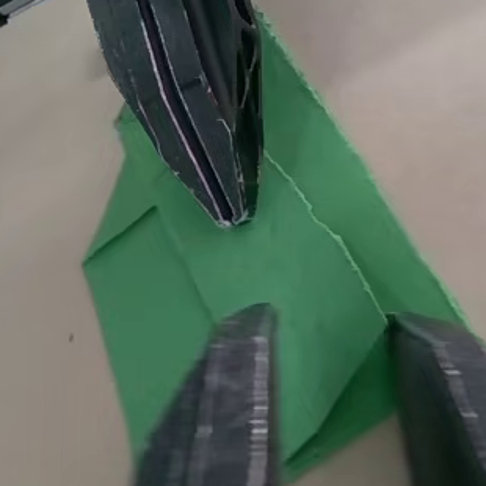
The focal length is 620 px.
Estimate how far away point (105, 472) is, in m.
0.124
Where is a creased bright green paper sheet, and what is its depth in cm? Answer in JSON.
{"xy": [323, 253], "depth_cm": 11.8}
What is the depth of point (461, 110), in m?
0.114
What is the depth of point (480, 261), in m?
0.102
